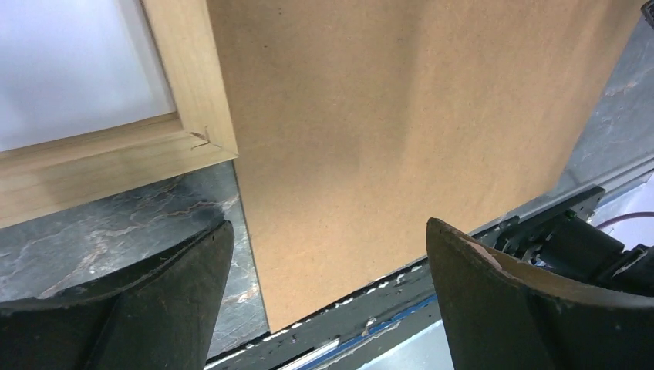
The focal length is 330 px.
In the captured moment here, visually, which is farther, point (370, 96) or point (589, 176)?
point (589, 176)

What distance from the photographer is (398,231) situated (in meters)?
0.226

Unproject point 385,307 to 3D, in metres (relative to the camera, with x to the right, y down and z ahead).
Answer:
(0.045, 0.103, 0.282)

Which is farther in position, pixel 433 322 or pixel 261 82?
pixel 433 322

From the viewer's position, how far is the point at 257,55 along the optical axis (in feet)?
0.383

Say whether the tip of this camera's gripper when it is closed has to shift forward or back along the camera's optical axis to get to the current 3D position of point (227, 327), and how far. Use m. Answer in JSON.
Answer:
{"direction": "forward", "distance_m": 0.041}

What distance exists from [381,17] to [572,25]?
0.498 ft

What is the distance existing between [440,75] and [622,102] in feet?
0.876

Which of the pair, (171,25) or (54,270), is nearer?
(171,25)

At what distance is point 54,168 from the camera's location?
0.092 m

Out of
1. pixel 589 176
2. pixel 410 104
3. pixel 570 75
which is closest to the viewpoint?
pixel 410 104

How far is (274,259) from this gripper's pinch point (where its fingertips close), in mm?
46

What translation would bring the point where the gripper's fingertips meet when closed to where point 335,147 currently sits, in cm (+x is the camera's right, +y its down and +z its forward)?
(0.4, -3.7, 0.9)

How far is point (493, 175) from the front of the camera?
0.255 meters

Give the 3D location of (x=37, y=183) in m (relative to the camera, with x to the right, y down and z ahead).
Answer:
(-0.082, -0.001, 0.092)

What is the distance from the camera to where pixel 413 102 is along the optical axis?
0.556 ft

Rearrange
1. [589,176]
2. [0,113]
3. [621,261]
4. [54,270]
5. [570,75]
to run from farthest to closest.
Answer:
[589,176] > [621,261] > [570,75] > [54,270] > [0,113]

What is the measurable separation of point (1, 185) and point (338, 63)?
0.372 feet

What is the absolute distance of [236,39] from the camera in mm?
111

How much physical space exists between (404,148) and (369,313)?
152 millimetres

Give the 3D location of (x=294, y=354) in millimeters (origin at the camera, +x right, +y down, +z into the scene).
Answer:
(-28, 126, 247)

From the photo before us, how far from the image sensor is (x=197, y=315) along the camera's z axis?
10.9 cm

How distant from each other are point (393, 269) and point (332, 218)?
0.093 meters

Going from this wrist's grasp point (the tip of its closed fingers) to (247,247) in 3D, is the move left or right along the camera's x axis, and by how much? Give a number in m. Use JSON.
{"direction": "left", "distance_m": 0.040}

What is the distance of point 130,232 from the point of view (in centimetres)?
13.0

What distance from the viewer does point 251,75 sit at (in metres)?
0.120
